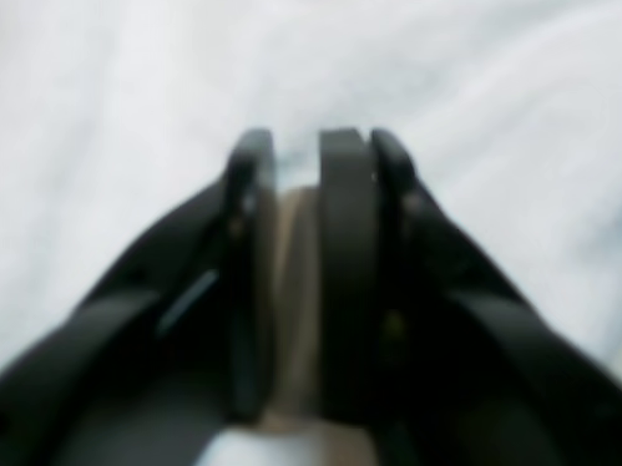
the spot at [188, 292] camera distance ... 3.3 inches
the spot at [138, 299] depth from viewpoint ... 3.1 inches
the spot at [481, 284] distance to camera ... 3.3 inches
the spot at [585, 383] depth value ... 2.6 inches
sensor-to-spot at [20, 403] distance ... 2.5 inches
the spot at [20, 403] distance from the spot at [585, 383] ... 2.1 inches
